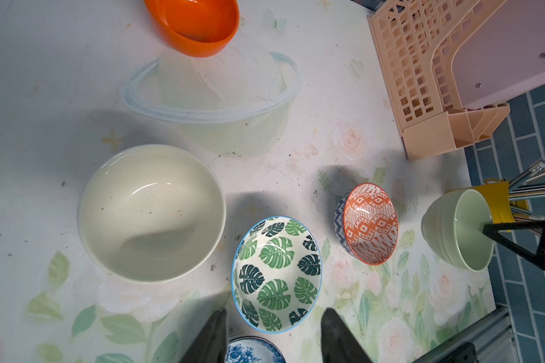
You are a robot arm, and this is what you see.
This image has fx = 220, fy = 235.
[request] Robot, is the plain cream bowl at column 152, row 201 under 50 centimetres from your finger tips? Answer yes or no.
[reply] yes
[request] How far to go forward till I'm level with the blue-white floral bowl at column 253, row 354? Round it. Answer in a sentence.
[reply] That'd be 9 centimetres.
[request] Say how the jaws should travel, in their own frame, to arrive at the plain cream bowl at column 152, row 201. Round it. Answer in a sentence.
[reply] Using the gripper's own axes, the move from the fingertips to the plain cream bowl at column 152, row 201 is 13 centimetres to the left, 4 centimetres down and 15 centimetres forward.
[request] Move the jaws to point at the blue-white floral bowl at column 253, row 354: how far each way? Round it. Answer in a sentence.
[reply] The move is 3 centimetres to the left and 21 centimetres down.
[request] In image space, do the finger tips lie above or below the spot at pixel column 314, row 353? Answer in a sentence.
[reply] The finger tips appear above the spot at pixel column 314, row 353 in the image.
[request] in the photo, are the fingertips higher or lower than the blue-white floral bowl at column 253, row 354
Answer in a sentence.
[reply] In the photo, the fingertips appear higher than the blue-white floral bowl at column 253, row 354.
